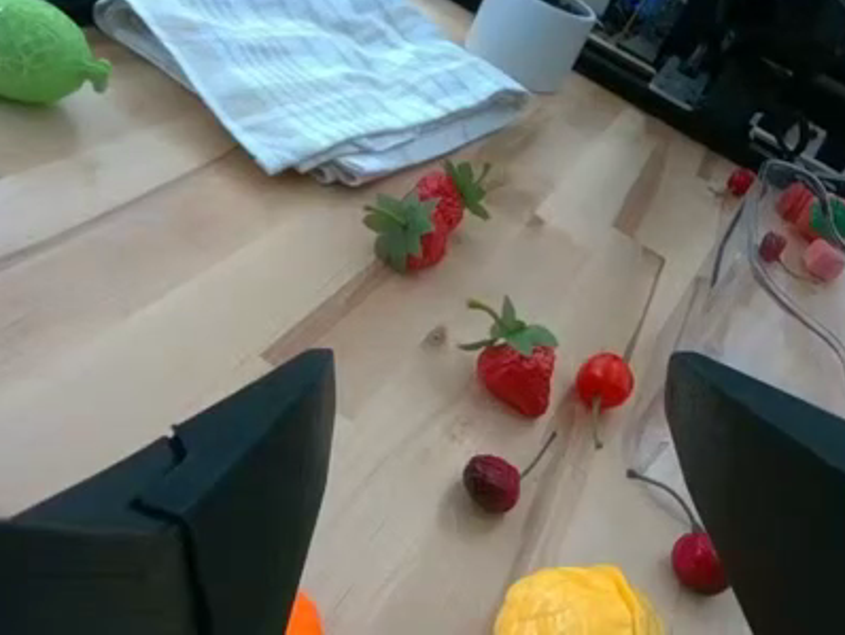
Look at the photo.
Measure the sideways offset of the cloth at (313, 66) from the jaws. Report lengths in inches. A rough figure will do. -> 4 inches to the left.
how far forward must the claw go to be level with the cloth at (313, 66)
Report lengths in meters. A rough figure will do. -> 0.37 meters.
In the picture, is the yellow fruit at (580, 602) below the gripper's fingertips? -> Yes.
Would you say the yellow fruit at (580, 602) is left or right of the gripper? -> Right.
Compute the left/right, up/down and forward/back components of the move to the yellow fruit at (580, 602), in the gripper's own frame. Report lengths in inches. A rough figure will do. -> 1 inch to the right; 4 inches down; 3 inches forward.
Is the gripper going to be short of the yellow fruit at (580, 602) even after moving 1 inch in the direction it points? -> Yes.
